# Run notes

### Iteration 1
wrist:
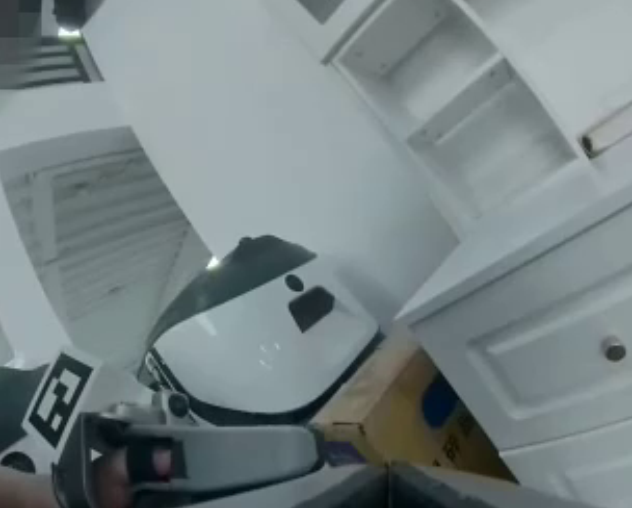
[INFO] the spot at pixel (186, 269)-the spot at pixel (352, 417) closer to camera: The spot at pixel (352, 417).
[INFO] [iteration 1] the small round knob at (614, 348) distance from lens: 0.205 m.

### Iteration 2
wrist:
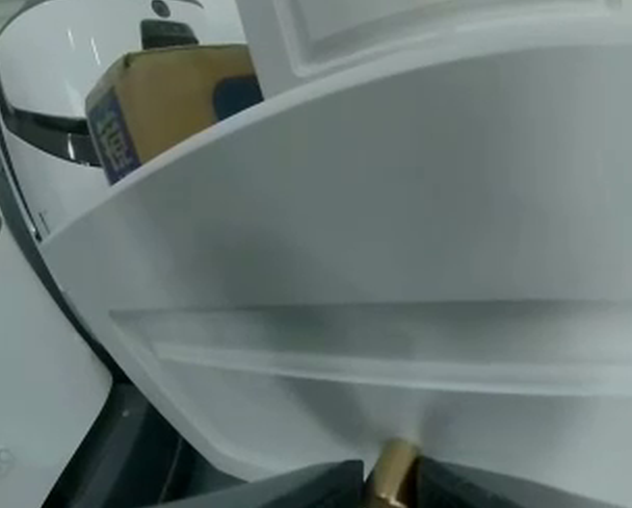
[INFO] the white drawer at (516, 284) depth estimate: 0.065 m.
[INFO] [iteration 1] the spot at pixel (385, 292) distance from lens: 1.076 m.
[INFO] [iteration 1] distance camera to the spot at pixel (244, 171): 1.315 m.
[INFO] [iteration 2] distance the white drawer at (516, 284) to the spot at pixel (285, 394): 0.095 m.
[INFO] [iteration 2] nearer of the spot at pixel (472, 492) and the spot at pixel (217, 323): The spot at pixel (472, 492).
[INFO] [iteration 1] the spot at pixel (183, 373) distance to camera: 0.728 m.
